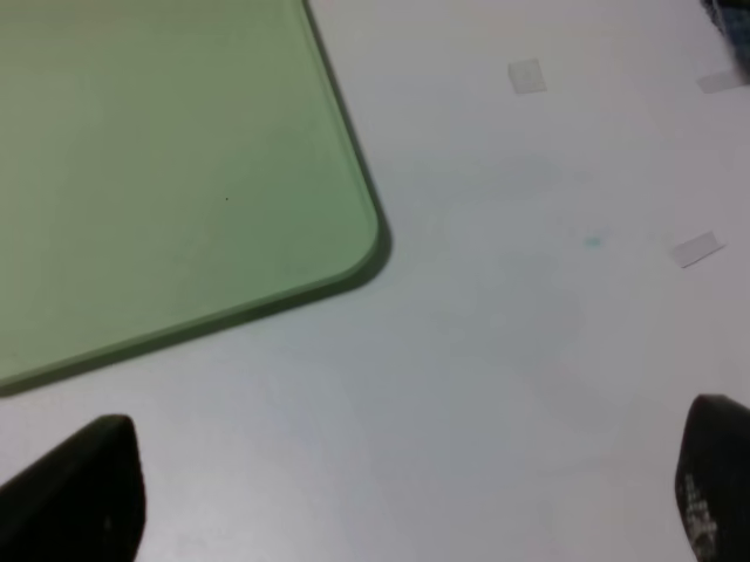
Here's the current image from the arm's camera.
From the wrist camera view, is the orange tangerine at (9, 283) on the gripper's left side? I can't spot any orange tangerine.
